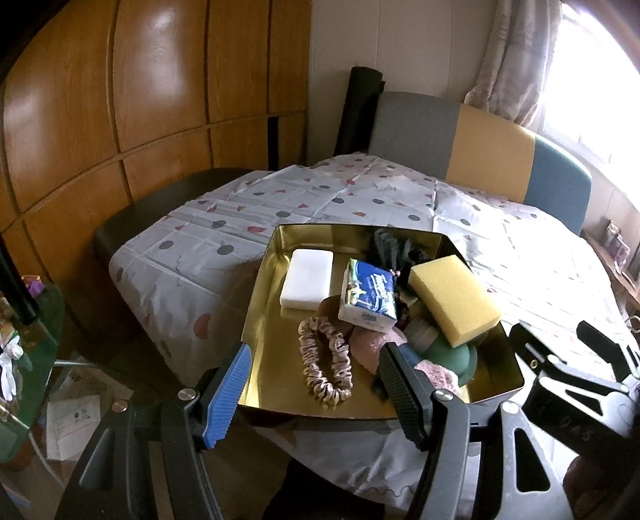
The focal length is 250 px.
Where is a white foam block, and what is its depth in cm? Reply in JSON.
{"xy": [307, 278], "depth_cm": 31.5}
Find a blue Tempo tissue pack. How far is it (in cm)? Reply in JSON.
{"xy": [370, 296], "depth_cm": 22.8}
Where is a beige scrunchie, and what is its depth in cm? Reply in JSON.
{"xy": [326, 362], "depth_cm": 23.0}
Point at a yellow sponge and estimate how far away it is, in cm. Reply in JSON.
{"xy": [454, 302], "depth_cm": 22.0}
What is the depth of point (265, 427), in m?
0.201
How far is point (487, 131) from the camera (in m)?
0.703
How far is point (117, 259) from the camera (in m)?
0.385
